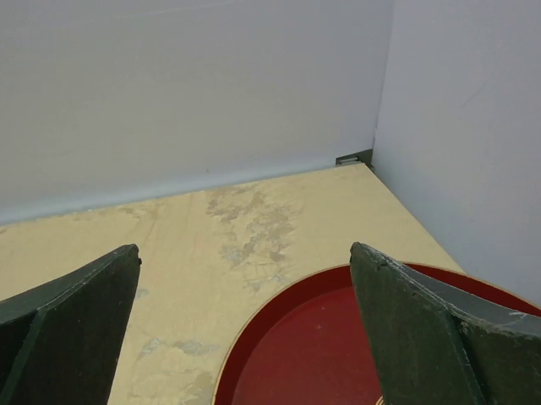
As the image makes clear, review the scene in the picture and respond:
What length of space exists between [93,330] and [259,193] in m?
0.429

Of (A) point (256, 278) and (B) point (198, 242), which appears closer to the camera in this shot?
(A) point (256, 278)

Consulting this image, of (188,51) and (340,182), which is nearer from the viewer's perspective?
(188,51)

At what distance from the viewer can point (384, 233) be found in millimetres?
447

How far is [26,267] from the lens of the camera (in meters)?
0.421

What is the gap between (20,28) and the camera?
40.8cm

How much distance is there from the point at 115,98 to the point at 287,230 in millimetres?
287

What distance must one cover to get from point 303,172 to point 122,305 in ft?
1.601

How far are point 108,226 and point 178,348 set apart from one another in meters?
0.226

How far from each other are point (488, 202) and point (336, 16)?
0.298 metres

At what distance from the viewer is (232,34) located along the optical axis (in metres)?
0.470

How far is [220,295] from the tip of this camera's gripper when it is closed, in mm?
244

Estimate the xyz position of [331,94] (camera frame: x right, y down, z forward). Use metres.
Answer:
(0.089, -0.159, 0.548)

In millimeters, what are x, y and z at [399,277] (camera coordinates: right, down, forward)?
(36, 21, 105)

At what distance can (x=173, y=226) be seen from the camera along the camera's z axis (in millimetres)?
473

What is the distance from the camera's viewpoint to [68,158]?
501 millimetres

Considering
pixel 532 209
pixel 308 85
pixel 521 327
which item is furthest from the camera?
pixel 308 85

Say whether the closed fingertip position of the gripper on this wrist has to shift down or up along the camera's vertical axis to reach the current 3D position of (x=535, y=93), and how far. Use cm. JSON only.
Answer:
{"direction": "up", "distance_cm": 11.9}

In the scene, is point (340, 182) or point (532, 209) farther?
point (340, 182)

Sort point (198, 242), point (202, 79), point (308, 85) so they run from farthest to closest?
point (308, 85) > point (202, 79) > point (198, 242)

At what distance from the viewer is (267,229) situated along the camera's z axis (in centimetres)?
46.1

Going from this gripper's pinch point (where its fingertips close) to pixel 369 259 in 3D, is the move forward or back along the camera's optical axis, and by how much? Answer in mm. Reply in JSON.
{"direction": "back", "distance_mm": 20}

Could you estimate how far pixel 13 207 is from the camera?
1.685 feet

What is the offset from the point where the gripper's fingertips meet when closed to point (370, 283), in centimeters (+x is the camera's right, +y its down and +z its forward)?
(4.6, -0.1, -2.2)

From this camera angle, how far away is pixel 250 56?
0.491 metres

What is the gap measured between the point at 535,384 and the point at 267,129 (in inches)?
20.31

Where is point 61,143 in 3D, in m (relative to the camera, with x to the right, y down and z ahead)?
(-0.289, -0.081, 0.488)
